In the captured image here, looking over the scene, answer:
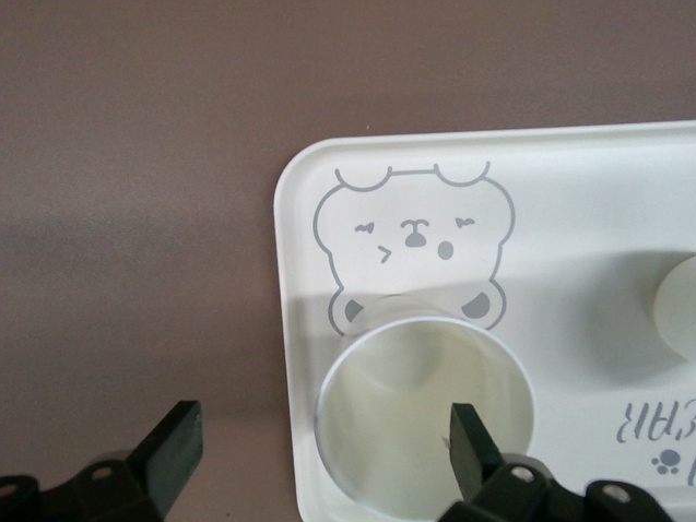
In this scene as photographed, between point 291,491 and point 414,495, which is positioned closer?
point 414,495

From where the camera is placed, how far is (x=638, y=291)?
226 mm

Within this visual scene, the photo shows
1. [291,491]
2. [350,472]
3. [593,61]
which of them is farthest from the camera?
[291,491]

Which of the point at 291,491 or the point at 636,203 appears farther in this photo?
the point at 291,491

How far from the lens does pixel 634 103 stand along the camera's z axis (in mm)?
215

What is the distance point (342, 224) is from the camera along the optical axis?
0.724ft

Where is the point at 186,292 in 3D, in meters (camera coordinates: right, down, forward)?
(-0.086, 0.017, 0.226)

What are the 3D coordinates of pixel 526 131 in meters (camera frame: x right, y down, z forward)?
(0.088, -0.064, 0.209)

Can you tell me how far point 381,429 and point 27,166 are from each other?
225 millimetres

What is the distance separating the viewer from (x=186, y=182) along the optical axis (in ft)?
0.719

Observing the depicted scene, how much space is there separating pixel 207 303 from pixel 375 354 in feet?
0.309

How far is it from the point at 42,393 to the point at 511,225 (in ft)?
0.891

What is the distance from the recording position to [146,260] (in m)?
0.224

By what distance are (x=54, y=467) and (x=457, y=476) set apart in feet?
0.759

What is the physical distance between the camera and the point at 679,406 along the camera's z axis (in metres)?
0.235

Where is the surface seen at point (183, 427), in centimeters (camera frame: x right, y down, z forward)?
(-5.3, 5.4, 13.6)

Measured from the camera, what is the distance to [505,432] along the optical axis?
6.83 inches

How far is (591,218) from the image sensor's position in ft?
0.725

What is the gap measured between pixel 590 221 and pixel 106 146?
0.254 meters

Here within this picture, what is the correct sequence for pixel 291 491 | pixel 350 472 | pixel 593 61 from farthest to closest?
pixel 291 491 > pixel 593 61 > pixel 350 472

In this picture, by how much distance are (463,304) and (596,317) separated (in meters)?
0.074

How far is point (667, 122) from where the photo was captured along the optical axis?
0.214m
